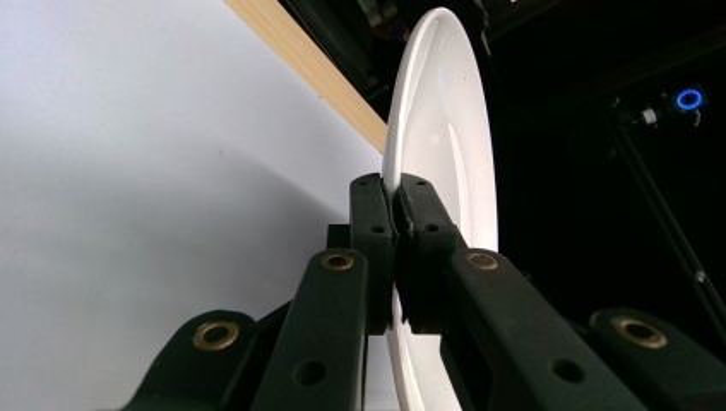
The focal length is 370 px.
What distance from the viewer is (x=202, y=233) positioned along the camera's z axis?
0.165 meters

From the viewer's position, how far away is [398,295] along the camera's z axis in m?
0.096

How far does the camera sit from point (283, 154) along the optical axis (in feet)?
0.759

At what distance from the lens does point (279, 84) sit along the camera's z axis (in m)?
0.249

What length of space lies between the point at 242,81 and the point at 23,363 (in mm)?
165

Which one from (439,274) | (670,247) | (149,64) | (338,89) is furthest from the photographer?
(670,247)

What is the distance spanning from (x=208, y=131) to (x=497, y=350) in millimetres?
172

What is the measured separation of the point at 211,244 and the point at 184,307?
0.031 m

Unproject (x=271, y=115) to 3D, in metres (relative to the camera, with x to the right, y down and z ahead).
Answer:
(-0.057, -0.056, 0.232)

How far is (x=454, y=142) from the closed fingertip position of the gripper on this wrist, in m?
0.118

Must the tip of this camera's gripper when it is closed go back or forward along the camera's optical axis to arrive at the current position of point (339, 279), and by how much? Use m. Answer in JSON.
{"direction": "back", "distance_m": 0.042}

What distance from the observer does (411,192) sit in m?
0.102

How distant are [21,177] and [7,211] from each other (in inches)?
0.47

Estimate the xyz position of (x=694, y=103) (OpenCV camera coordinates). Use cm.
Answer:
(86.9, -26.8, 96.8)

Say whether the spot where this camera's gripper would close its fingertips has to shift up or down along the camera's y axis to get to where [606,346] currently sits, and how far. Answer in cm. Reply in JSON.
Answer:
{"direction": "down", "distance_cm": 2.0}

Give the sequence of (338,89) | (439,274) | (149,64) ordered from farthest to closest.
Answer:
(338,89) → (149,64) → (439,274)

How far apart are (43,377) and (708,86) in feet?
4.405

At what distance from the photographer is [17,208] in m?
0.112

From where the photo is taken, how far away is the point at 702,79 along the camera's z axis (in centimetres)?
95.6

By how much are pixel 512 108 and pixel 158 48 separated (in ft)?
3.732

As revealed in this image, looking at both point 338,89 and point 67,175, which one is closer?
point 67,175

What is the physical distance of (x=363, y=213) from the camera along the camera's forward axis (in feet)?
0.309

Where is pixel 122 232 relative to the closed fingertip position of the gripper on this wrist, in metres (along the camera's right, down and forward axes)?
(-0.098, 0.008, 0.024)

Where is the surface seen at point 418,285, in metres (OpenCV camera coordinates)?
(0.013, 0.018, 0.084)

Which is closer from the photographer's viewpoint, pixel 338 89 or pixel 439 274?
pixel 439 274

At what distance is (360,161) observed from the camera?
32.1 cm

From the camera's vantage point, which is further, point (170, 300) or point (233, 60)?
point (233, 60)
